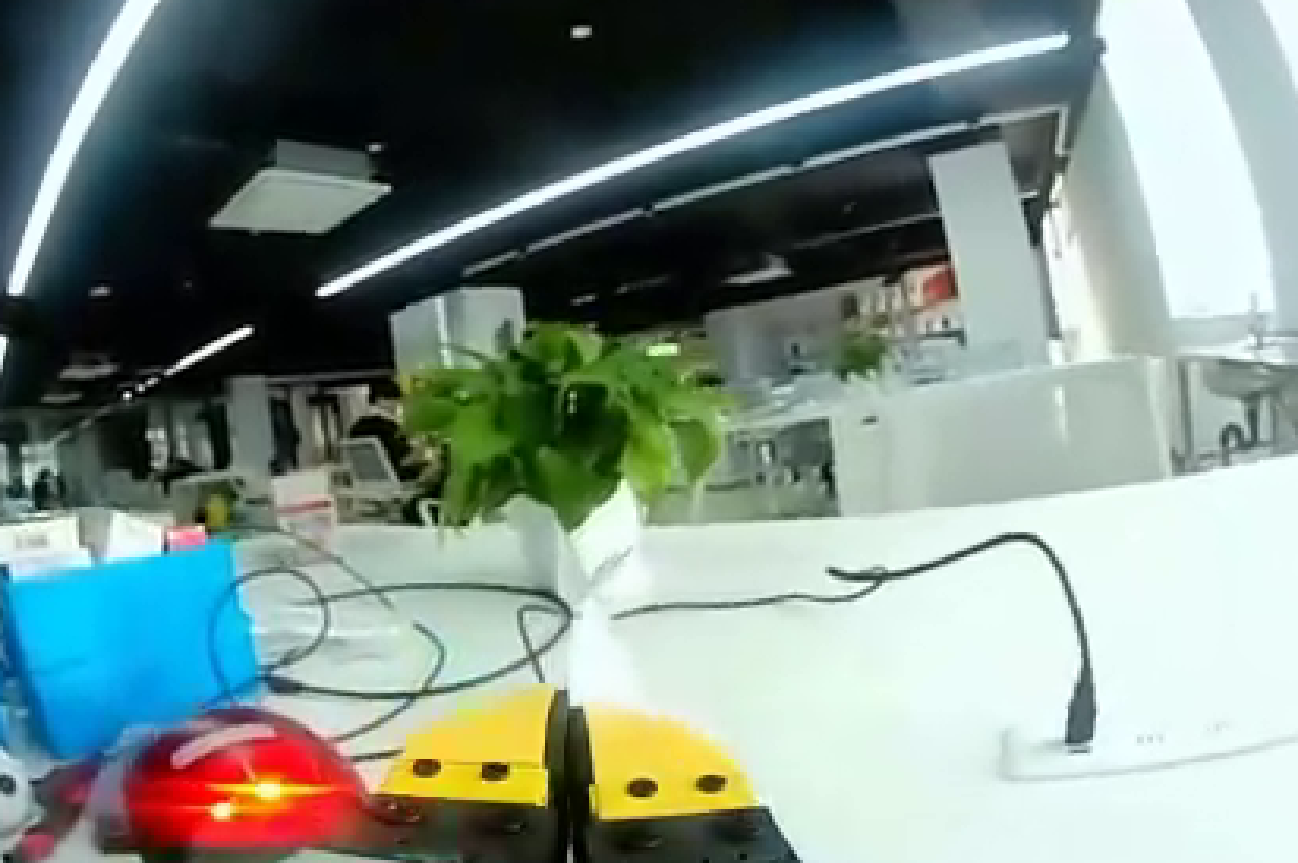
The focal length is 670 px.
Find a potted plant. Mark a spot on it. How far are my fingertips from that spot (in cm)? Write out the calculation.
Where the fingertips would meet: at (652, 648), depth ~ 12.8 cm
Potted plant: at (559, 426), depth ~ 67.6 cm
Forward = object depth - fingertip depth = 67.6 - 12.8 = 54.8 cm
Right of the fingertips ~ -5.0 cm
Down from the fingertips ~ -0.4 cm
Distance = sqrt(forward**2 + right**2 + down**2) = sqrt(54.8**2 + (-5.0)**2 + (-0.4)**2) = 55.0 cm
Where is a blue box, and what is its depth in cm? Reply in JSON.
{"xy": [118, 650], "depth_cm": 38.3}
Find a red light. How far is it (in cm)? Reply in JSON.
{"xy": [228, 792], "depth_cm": 14.7}
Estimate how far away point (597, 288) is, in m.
5.549
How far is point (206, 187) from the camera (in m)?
3.538
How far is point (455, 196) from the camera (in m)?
4.421
